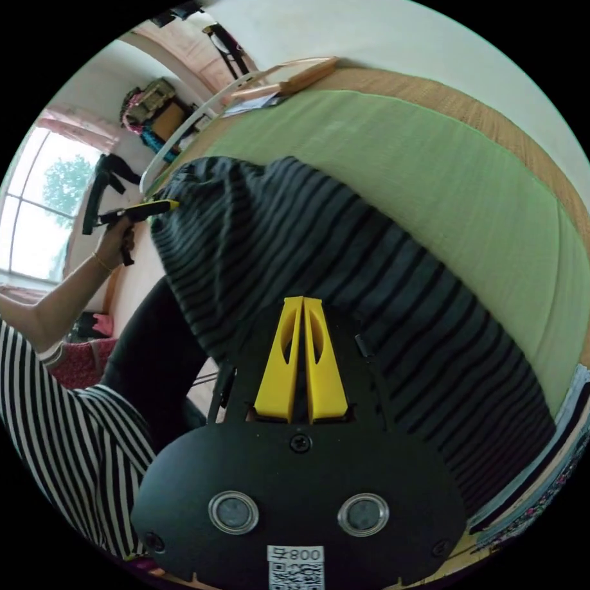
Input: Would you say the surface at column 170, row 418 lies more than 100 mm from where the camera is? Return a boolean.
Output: true
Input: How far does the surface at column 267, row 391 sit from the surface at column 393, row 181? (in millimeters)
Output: 310 mm
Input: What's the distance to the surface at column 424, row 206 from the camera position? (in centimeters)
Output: 20 cm
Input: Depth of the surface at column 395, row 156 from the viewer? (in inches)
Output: 9 in
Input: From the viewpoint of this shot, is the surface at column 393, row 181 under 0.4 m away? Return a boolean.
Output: true
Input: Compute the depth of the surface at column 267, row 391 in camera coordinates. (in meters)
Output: 0.06 m
